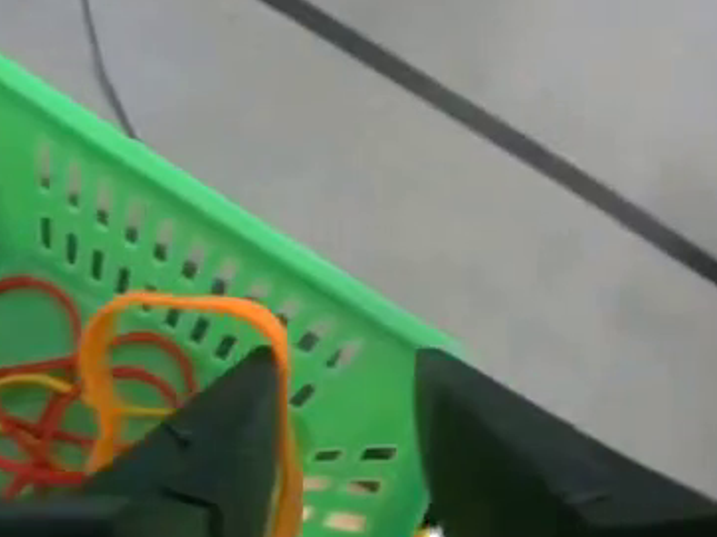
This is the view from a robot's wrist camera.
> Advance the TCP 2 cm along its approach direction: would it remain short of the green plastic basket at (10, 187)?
yes
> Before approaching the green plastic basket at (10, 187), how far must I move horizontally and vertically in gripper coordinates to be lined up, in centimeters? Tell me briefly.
Shift 7.2 cm left and 2.3 cm up.
